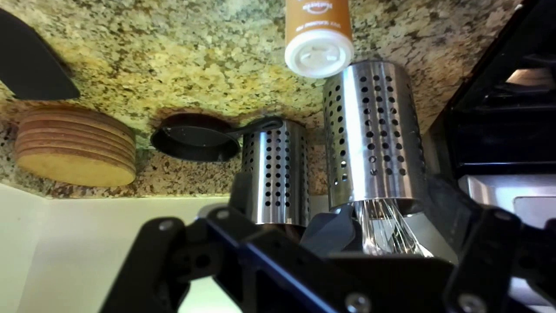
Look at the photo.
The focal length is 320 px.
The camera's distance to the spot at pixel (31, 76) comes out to 41.0 centimeters.
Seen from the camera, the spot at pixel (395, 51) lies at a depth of 39.1 centimeters.
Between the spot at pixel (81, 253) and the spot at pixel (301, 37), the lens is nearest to the spot at pixel (301, 37).
